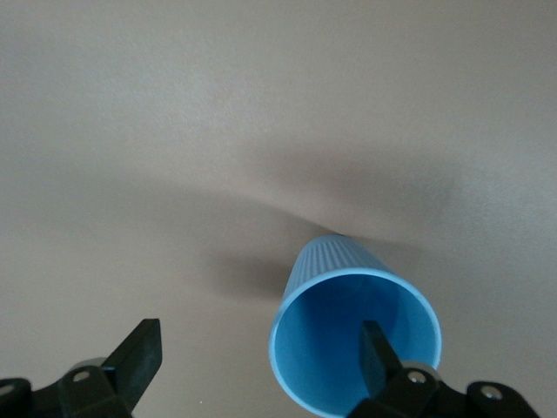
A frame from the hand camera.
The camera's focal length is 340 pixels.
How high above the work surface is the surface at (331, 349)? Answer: 5.9 cm
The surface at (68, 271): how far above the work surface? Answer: 0.0 cm
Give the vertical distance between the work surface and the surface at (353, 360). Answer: 6.9 cm
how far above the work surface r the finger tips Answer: 10.1 cm
